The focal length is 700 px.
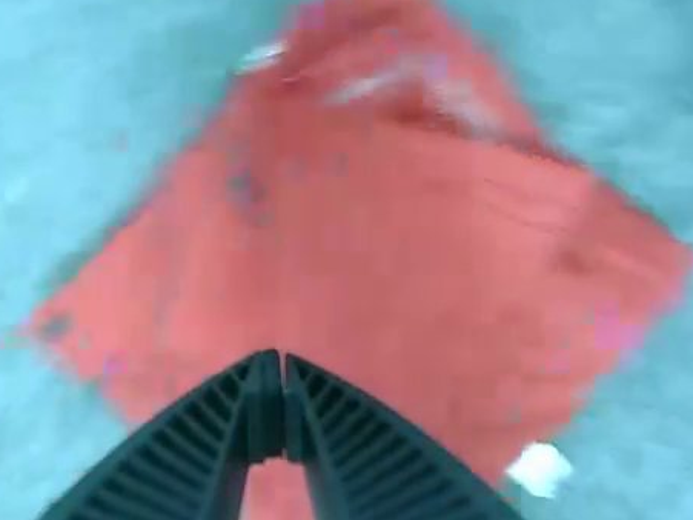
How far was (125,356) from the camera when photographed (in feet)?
0.762

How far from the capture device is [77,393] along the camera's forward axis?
0.237m

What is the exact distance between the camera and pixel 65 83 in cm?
20.5

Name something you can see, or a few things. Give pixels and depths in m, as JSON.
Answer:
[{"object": "red shirt", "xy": [417, 236], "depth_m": 0.219}]

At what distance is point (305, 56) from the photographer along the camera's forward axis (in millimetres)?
206

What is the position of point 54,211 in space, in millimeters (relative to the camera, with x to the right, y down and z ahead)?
(-93, -15, 218)

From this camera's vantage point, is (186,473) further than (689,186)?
No

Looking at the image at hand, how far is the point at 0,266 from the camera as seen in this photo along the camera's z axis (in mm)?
223

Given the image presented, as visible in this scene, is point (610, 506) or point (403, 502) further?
point (610, 506)

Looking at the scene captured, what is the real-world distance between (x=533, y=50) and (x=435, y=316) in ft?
0.283

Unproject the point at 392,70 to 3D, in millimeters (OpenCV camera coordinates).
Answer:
(14, -56, 207)

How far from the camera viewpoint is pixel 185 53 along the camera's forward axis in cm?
20.3

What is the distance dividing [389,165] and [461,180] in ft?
0.073

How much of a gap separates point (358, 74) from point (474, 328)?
3.43 inches

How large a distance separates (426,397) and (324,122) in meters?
0.095

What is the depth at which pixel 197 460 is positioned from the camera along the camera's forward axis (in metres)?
0.100

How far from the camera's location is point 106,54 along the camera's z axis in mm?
202
